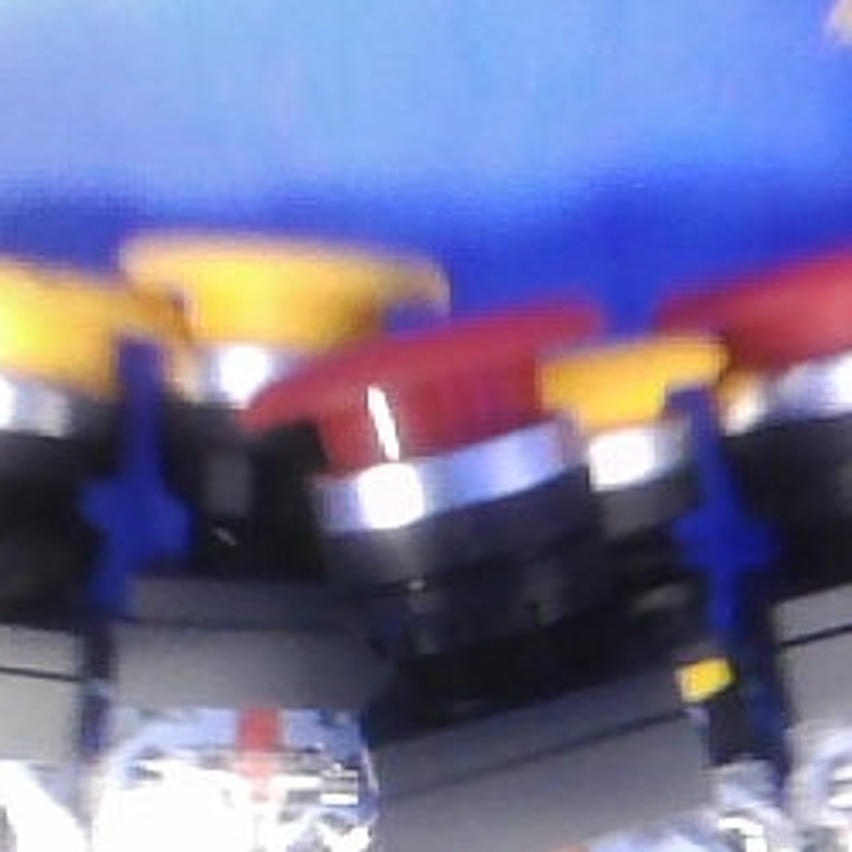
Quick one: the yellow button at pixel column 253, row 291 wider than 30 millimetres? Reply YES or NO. NO.
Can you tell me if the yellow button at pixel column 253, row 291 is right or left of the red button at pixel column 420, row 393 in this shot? Left.
